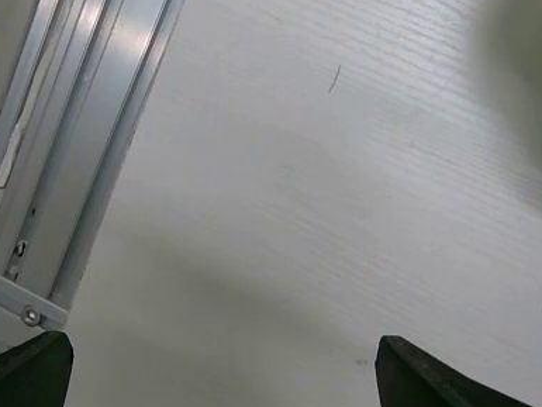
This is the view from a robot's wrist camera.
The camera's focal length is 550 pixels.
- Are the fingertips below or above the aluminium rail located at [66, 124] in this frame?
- below
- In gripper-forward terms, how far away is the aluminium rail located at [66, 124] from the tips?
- 6.8 inches
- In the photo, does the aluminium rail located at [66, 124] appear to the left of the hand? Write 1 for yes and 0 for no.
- 1
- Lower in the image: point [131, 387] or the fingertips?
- point [131, 387]
